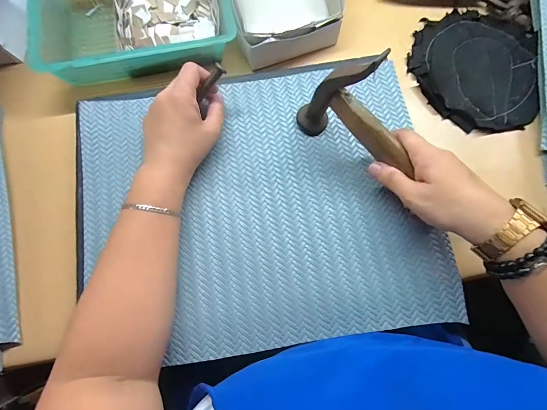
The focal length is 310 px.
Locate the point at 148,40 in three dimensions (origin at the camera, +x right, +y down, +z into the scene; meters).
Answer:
(-0.159, -0.208, 0.390)

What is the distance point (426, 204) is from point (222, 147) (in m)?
0.23

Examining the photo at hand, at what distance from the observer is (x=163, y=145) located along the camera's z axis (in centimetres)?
31.7

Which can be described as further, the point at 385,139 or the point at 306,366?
the point at 385,139

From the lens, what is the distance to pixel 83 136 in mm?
365

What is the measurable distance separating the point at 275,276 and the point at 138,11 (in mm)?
375

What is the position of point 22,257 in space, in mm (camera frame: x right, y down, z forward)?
(-285, 59, 345)

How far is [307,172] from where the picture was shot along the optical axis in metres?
0.37

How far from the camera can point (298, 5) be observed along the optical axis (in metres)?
0.42

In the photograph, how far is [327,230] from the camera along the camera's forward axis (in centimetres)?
35.1

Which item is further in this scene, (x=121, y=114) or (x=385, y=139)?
(x=121, y=114)

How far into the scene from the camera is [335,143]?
0.38 m

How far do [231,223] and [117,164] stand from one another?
0.15 m

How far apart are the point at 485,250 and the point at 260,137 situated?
10.00 inches

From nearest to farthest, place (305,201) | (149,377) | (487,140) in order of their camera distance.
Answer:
(149,377), (305,201), (487,140)

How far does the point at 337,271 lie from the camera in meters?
0.34

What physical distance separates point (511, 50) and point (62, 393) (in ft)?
2.05

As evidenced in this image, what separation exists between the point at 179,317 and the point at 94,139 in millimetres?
232

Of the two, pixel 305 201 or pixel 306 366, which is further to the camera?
pixel 305 201

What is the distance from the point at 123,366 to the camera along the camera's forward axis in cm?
25.1

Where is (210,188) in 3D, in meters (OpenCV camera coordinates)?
(-0.074, -0.018, 0.357)

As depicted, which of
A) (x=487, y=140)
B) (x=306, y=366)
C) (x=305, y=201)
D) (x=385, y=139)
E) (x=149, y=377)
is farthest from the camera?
(x=487, y=140)

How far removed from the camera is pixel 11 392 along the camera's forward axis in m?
0.34
